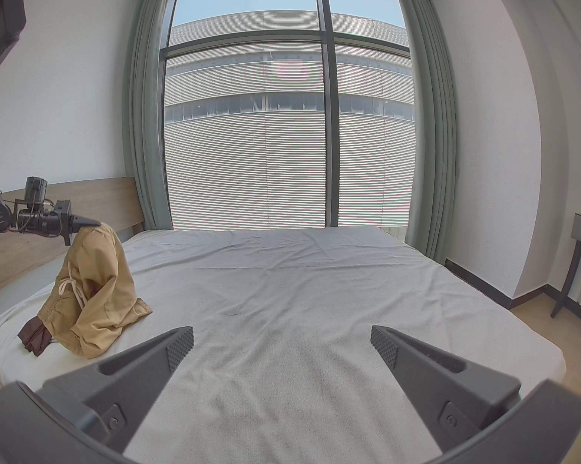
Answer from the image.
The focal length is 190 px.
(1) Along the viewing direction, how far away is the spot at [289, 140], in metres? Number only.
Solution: 1.46
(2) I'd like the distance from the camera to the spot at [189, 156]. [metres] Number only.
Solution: 1.42
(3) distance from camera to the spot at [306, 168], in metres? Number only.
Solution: 1.52
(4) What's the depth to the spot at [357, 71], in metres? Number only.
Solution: 1.26
